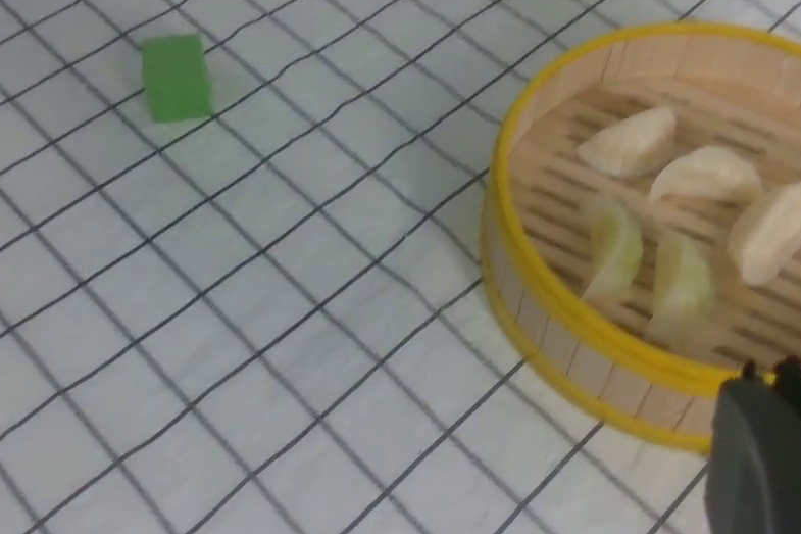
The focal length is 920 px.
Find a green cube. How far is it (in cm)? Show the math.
Position in the image: (176, 79)
Edges: (171, 37), (180, 120)
Size in pixels = √((180 - 171)² + (120 - 37)²) = 83 px
Actual size ≈ 4.9 cm
Distance = focal length · actual size / size in pixels = 920 · 4.9 / 83 = 54.3 cm
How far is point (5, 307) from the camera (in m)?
0.48
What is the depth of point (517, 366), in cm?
46.9
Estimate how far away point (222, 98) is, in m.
0.57
